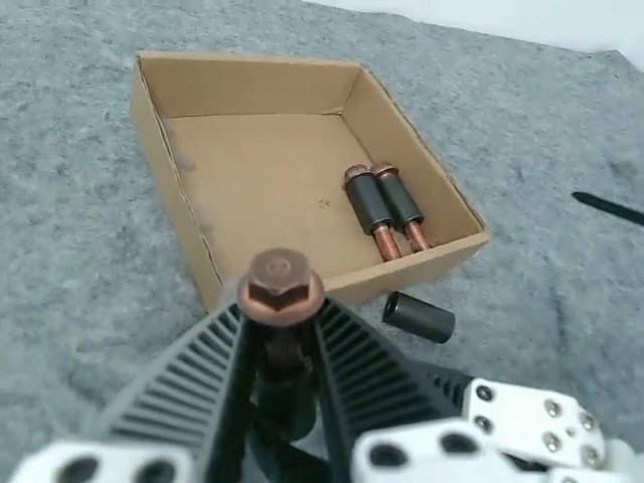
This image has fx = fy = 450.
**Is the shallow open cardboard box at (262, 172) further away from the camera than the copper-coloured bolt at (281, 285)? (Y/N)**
Y.

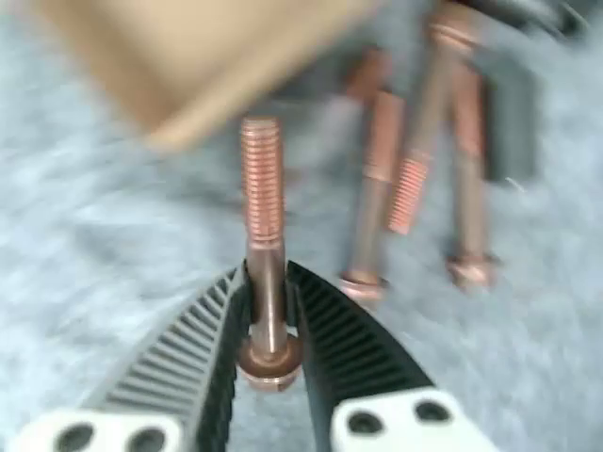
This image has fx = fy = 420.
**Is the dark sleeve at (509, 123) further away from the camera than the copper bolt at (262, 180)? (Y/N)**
Y.

